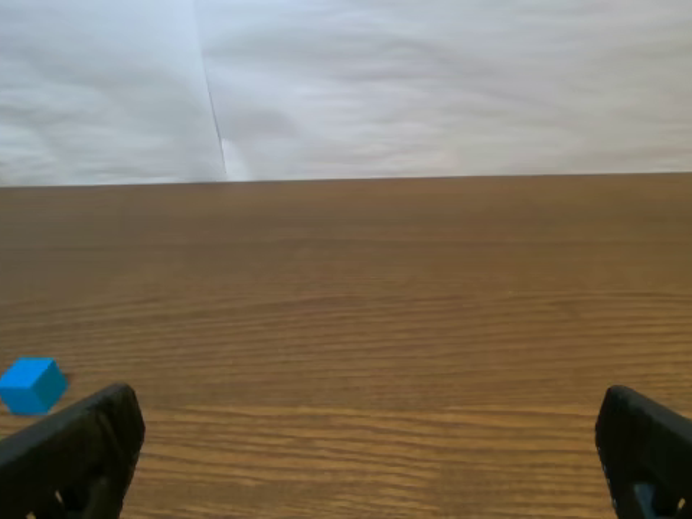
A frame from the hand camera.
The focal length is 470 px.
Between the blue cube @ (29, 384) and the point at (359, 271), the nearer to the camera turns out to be the blue cube @ (29, 384).
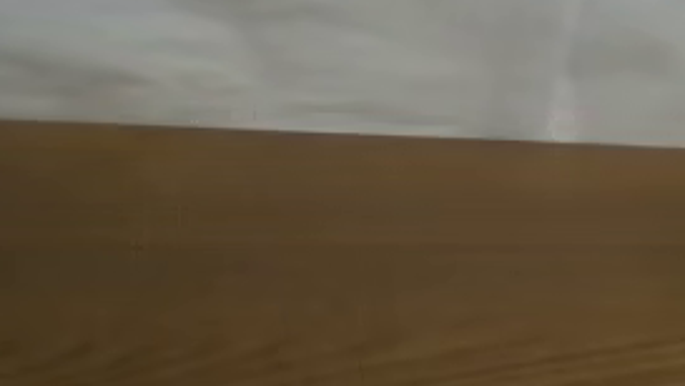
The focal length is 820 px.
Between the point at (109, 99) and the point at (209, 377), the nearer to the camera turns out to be the point at (209, 377).
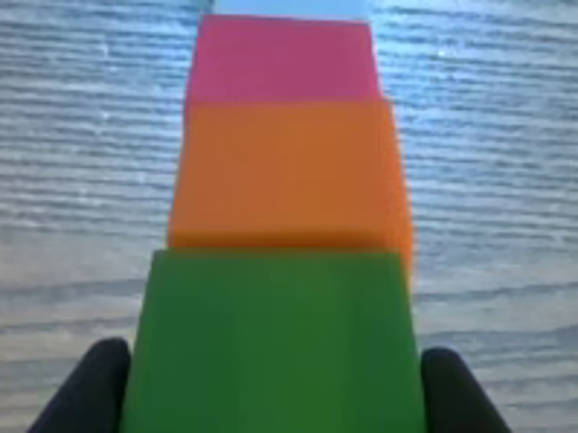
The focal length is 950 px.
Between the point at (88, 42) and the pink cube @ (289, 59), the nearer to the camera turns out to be the pink cube @ (289, 59).
